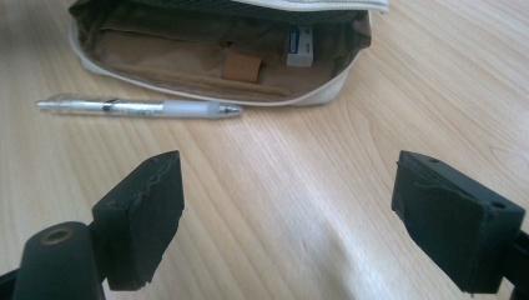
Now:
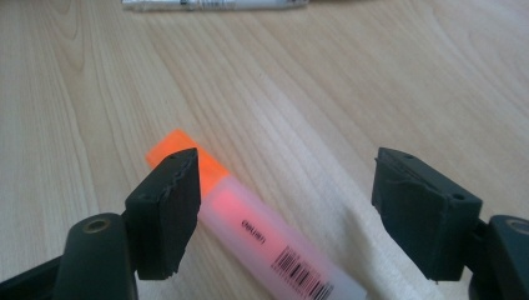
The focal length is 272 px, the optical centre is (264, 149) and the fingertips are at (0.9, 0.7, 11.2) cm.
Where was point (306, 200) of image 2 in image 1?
out of view
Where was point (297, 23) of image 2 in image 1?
[230, 135]
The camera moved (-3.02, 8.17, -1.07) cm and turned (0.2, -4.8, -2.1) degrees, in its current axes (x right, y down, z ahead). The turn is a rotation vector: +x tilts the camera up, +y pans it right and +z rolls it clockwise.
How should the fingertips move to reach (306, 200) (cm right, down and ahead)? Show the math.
In image 1: out of view, so can't triangulate
Depth ≈ 13.2 cm
Right of the camera = (x - centre x) × depth / focal length = (306 - 264) × 13.2 / 272 = 2.0 cm
Down from the camera = (y - centre y) × depth / focal length = (200 - 149) × 13.2 / 272 = 2.5 cm
Offset = (right, down, depth) - fingertips = (2.0, 2.5, 13.2) - (0.9, 0.7, 11.2) = (1.1, 1.8, 2.0) cm
Between the fingers? no
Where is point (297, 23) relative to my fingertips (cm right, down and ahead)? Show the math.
In image 1: (230, 135)
Lens distortion: small
With the camera's turn undone = (230, 135) rotated by (-0.2, 4.8, 2.1) degrees = (253, 135)
Disparity in y = 135 - 23 = 112 px
Pixels from centre = 135 - 149 = -14 px
Depth = (focal length × move down - pixels from centre × move ahead) / disparity = (272 × 8.17 - (-14) × (-1.07)) / 112 = (2222.24 - 14.98) / 112 = 2207.26 / 112 = 19.7 cm
Right of the camera = (x - centre x) × depth / focal length = (297 - 264) × 19.7 / 272 = 2.4 cm
Down from the camera = (y - centre y) × depth / focal length = (23 - 149) × 19.7 / 272 = -9.1 cm
Offset = (right, down, depth) - fingertips = (2.4, -9.1, 19.7) - (0.9, 0.7, 11.2) = (1.5, -9.8, 8.5) cm
Between the fingers? no
